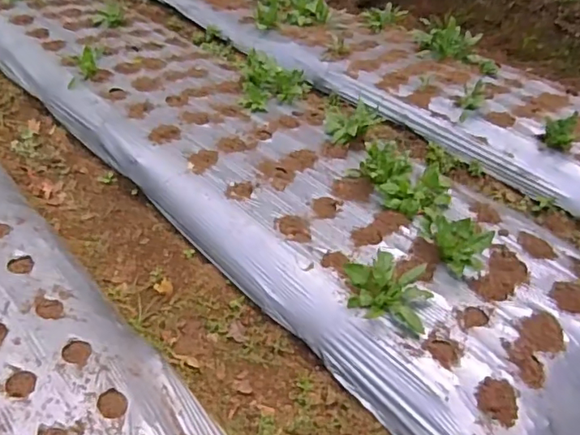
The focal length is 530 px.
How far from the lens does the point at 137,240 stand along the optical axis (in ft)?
6.764

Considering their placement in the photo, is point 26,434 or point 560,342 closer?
point 26,434

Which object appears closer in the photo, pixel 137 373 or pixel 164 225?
pixel 137 373

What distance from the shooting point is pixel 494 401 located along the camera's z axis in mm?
1471

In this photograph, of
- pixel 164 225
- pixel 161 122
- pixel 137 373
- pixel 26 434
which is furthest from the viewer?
pixel 161 122

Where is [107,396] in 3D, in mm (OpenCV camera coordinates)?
(-459, 450, 1340)

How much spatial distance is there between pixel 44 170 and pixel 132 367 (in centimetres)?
127.7

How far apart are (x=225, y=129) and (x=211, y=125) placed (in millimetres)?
78

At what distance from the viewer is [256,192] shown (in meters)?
2.033

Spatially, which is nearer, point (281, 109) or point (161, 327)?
point (161, 327)

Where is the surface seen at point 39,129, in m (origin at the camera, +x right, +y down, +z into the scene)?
(-1.211, -0.425, 2.572)

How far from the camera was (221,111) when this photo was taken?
8.175 ft

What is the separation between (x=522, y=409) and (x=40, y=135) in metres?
2.320

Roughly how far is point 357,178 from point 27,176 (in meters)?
1.417

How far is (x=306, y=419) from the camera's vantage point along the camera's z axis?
1.572 metres

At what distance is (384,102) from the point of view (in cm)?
286.6

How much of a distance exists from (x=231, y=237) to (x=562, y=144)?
1599 mm

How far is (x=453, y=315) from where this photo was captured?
5.430ft

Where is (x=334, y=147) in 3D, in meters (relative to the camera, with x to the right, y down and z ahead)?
(0.192, -0.303, 2.295)

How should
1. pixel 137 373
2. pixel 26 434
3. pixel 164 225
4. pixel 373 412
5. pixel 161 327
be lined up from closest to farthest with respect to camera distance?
pixel 26 434 → pixel 137 373 → pixel 373 412 → pixel 161 327 → pixel 164 225

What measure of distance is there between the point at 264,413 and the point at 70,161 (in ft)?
4.826

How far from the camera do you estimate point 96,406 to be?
1314 millimetres

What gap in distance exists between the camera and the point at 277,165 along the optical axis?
2.186m
